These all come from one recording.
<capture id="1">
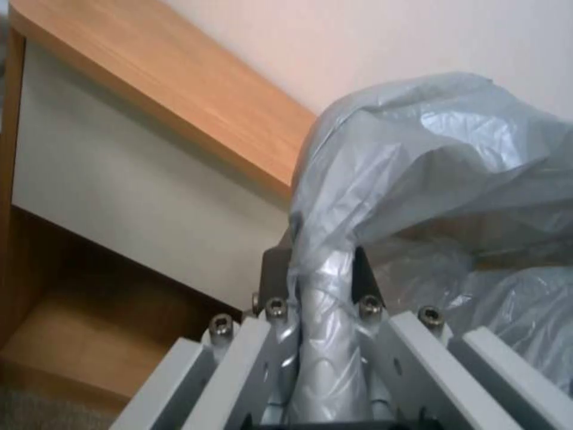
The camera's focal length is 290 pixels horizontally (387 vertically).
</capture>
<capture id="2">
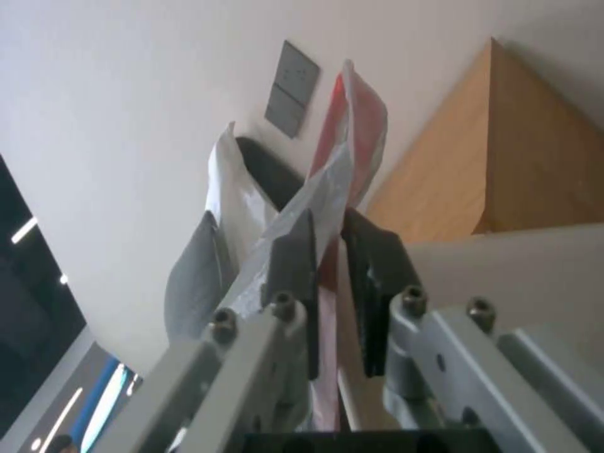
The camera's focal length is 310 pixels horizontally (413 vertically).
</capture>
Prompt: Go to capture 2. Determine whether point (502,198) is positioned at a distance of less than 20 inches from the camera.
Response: Yes

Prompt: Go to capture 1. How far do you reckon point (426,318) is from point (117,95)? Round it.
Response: 12 inches

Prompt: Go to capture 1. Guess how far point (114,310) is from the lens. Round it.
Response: 21 inches

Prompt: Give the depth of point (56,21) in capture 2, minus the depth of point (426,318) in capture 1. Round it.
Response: 31 inches

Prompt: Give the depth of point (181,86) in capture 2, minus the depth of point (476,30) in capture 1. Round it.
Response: 10 inches

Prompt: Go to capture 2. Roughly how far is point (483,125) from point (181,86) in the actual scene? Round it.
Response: 30 inches

